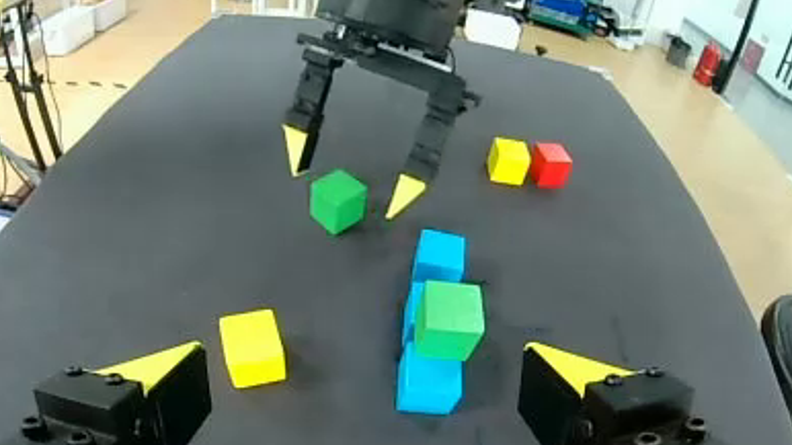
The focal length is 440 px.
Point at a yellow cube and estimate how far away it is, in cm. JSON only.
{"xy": [251, 337], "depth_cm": 20.9}
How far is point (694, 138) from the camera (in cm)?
236.4
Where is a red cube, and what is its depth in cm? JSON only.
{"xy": [552, 163], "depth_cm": 38.0}
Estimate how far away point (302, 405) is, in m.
0.216
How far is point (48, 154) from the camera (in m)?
1.455
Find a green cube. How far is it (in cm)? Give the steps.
Location: (452, 320)
Opposite edges: (415, 320), (483, 320)
Size in the image = 483 - 415 = 68 px
Physical size: about 3.3 cm
Distance = focal length * physical size / size in the image = 440 * 3.3 / 68 = 21.4 cm
